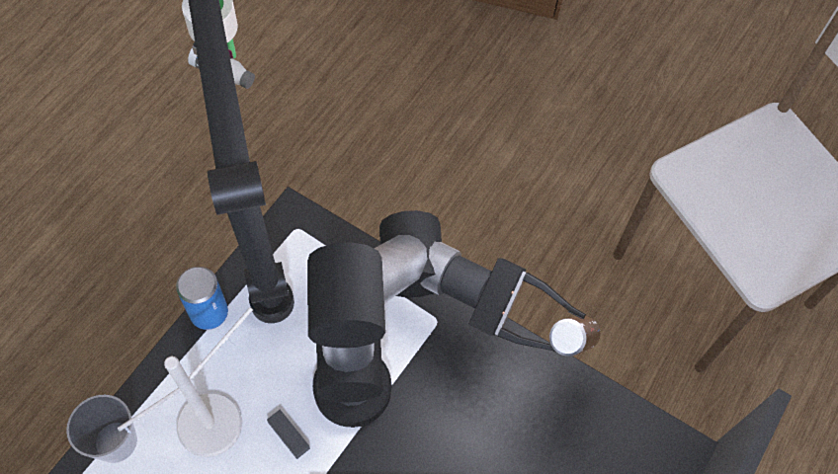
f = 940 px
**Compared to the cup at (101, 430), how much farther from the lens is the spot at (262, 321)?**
about 0.22 m

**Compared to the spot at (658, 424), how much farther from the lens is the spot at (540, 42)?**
about 1.43 m

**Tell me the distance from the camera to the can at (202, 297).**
about 1.51 m

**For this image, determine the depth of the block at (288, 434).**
about 1.51 m

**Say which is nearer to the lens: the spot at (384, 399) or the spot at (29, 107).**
the spot at (384, 399)

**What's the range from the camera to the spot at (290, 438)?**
about 1.51 m

